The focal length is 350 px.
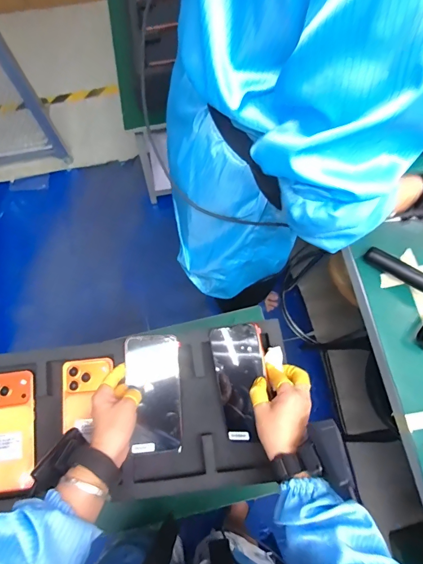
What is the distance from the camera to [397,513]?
1.139 meters

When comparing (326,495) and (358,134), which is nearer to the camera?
(358,134)

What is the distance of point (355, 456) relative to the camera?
1.255m

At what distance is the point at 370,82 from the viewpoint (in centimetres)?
27.1

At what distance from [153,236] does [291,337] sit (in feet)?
2.145

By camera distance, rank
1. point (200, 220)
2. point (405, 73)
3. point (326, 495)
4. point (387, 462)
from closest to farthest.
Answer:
point (405, 73) → point (326, 495) → point (200, 220) → point (387, 462)

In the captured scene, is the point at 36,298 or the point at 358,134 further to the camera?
the point at 36,298

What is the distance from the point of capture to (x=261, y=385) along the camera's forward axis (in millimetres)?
445

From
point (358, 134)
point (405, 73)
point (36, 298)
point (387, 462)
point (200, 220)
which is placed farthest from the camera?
point (36, 298)

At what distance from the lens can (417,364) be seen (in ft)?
1.952

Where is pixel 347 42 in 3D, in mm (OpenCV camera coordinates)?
(93, -164, 257)

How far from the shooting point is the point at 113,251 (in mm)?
1358

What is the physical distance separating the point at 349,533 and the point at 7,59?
1.432 meters

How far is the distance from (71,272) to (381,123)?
127.4cm

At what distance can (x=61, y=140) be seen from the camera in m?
1.420

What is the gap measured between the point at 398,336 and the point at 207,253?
36.6 cm

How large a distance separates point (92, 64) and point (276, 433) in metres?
1.914

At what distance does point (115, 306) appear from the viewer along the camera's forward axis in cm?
134.0

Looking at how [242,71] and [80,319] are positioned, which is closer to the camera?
[242,71]

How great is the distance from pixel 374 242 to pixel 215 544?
0.586m

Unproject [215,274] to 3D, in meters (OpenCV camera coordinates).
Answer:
(0.006, -0.012, 0.680)

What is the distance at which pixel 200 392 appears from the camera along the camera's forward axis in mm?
497

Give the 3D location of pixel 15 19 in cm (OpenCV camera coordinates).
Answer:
(-86.0, -114.1, 155.5)
